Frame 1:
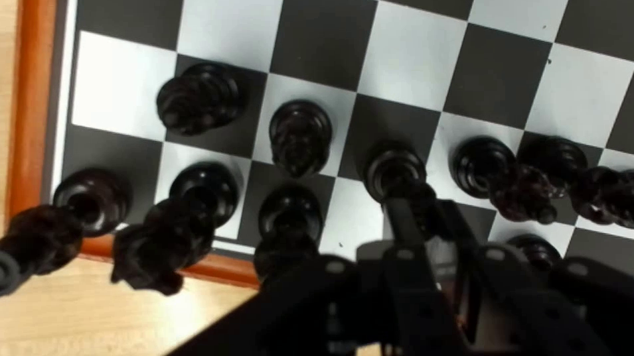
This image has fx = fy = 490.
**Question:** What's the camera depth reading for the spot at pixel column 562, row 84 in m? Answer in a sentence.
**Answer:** The depth of the spot at pixel column 562, row 84 is 0.210 m.

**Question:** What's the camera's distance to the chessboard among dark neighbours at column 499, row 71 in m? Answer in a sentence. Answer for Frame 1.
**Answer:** Relative to the camera, the chessboard among dark neighbours at column 499, row 71 sits at a depth of 0.209 m.

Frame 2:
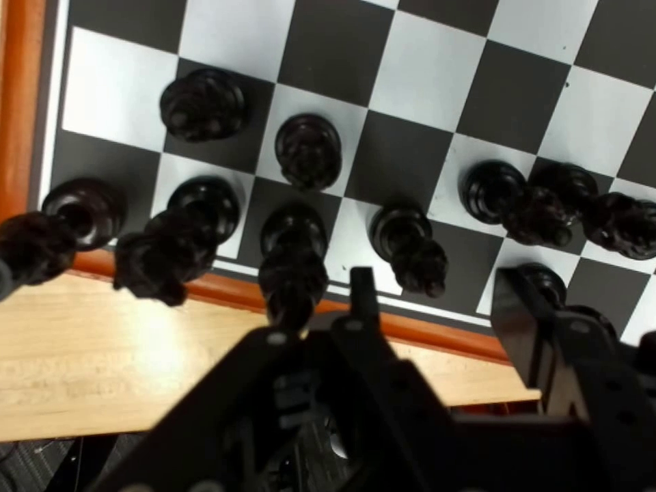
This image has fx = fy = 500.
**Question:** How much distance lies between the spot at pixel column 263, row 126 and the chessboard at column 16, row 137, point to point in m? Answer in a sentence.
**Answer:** The vector from the spot at pixel column 263, row 126 to the chessboard at column 16, row 137 has a length of 0.104 m.

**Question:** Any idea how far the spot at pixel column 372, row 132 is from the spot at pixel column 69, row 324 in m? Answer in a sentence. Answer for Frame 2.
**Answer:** The segment joining the spot at pixel column 372, row 132 and the spot at pixel column 69, row 324 has a length of 0.180 m.

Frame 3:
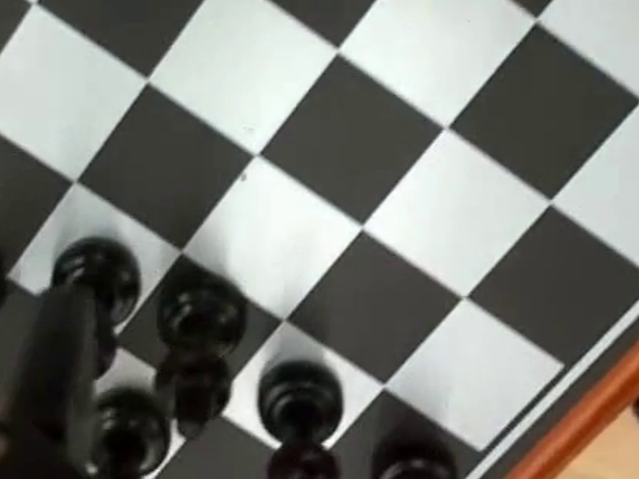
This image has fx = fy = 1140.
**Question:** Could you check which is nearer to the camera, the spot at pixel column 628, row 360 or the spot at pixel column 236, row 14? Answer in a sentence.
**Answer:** Comparing how far the spot at pixel column 628, row 360 and the spot at pixel column 236, row 14 are from the camera, the nearer is the spot at pixel column 236, row 14.

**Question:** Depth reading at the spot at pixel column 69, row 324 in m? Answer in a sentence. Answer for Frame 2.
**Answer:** The distance from the camera to the spot at pixel column 69, row 324 is 0.259 m.

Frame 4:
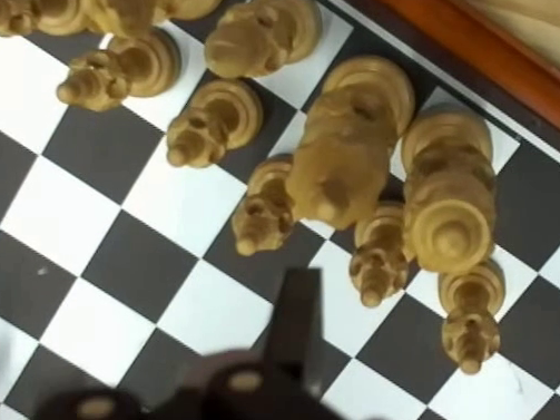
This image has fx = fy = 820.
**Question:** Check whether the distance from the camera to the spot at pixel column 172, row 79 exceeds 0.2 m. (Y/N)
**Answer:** Y

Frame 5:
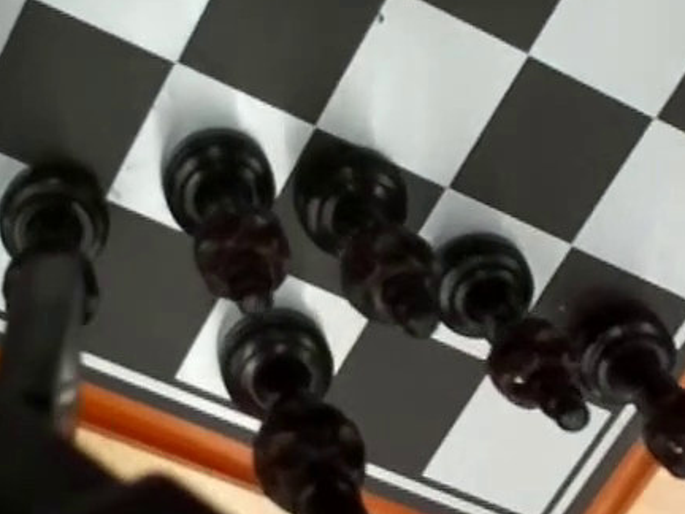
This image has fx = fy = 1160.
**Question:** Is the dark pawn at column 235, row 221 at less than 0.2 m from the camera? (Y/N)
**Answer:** N

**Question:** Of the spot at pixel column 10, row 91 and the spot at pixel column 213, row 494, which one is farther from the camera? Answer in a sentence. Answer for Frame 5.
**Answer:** Of the spot at pixel column 213, row 494 and the spot at pixel column 10, row 91, the one farther from the camera is the spot at pixel column 213, row 494.

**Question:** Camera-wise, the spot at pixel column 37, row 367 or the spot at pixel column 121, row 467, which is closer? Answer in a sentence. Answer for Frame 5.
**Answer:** Of the spot at pixel column 37, row 367 and the spot at pixel column 121, row 467, the one in front from the camera's view is the spot at pixel column 37, row 367.

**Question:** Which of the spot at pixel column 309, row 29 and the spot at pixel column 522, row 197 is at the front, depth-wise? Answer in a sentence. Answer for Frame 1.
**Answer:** Of the two, the spot at pixel column 309, row 29 and the spot at pixel column 522, row 197, the one nearest the camera is the spot at pixel column 522, row 197.

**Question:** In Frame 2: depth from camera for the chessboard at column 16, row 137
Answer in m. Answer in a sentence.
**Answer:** From where the picture was taken, the chessboard at column 16, row 137 is about 0.216 m away.

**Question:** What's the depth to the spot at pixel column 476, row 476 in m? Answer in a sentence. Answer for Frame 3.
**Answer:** Relative to the camera, the spot at pixel column 476, row 476 sits at a depth of 0.376 m.

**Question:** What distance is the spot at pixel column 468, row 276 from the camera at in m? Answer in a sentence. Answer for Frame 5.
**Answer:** The spot at pixel column 468, row 276 is at a depth of 0.302 m.

